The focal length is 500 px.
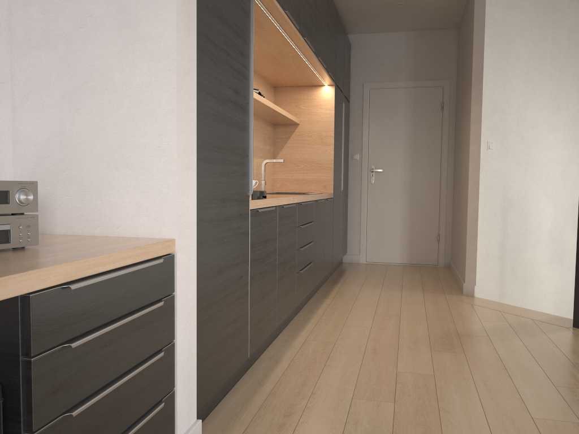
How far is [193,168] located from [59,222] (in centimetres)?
48

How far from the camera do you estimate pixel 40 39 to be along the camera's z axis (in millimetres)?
1640

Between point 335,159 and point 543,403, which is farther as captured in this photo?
point 335,159

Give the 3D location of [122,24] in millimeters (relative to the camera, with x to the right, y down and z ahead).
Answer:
(-521, -603, 1570)

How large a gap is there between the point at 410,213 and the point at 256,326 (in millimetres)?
3795

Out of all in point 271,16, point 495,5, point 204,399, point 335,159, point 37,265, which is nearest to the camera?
point 37,265

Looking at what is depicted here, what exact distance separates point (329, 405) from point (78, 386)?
1.24 metres

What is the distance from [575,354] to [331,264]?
7.82 ft

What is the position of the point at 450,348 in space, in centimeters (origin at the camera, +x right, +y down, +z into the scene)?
(92, 75, 286)

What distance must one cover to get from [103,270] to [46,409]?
12.7 inches

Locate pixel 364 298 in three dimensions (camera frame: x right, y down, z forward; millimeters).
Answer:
(622, 669, 4134)

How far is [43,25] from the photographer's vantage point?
1.64 meters

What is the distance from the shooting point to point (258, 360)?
2629mm

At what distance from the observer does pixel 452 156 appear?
5.72 m

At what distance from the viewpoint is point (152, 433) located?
146 cm

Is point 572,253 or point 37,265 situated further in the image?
point 572,253

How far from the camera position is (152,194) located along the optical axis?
5.19ft

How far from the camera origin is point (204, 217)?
179 cm

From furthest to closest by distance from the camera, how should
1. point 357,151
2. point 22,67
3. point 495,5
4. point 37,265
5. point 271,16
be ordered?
point 357,151 > point 495,5 > point 271,16 > point 22,67 > point 37,265

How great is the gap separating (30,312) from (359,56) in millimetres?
5500

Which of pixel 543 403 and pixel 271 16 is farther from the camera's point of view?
pixel 271 16

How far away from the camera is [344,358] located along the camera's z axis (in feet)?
8.79

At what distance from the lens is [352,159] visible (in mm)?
5973
